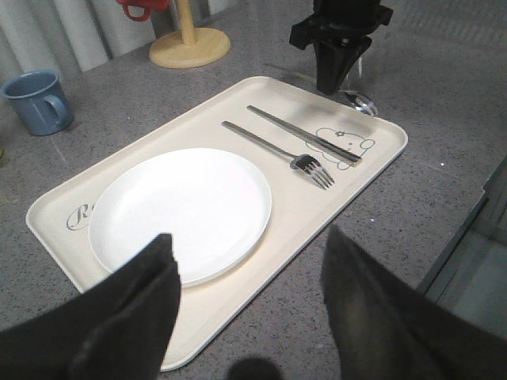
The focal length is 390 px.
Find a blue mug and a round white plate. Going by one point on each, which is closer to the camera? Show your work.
Blue mug: at (36, 95), depth ≈ 51.5 cm
Round white plate: at (203, 195), depth ≈ 42.6 cm
Compare the depths: 42.6 < 51.5
Closer: round white plate
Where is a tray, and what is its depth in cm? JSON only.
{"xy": [303, 207], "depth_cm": 40.0}
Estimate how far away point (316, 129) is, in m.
0.495
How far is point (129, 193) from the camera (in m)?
0.435
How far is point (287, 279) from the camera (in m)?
0.342
